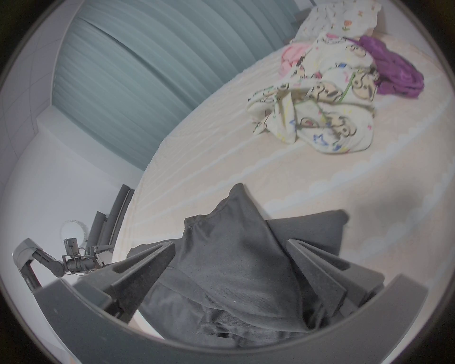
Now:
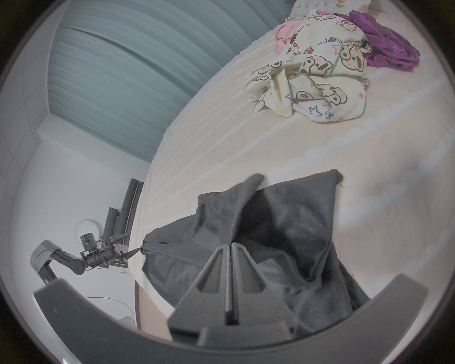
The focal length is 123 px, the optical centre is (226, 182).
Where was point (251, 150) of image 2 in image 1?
[248, 176]
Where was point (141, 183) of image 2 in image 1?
[132, 191]
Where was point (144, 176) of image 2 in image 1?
[135, 183]
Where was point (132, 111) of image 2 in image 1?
[131, 117]
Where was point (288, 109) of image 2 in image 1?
[292, 135]
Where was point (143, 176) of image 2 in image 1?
[135, 183]
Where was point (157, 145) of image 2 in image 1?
[152, 154]
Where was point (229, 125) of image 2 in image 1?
[227, 145]
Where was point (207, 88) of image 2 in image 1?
[207, 103]
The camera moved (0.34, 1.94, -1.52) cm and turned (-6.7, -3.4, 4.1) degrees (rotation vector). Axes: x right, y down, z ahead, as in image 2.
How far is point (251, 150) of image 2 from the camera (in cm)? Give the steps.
Match in image 1: (248, 176)
Lens distortion: small
Corrected for the turn = (248, 176) rotated by (6.7, 3.4, -4.1) degrees = (255, 159)
Shift in y = 159 − 150 = 9 px, too small to triangulate
Estimated depth ≈ 20.7 cm
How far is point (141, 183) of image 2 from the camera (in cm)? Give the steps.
Match in image 1: (132, 191)
Lens distortion: too large to triangulate
Estimated depth ≈ 205.7 cm
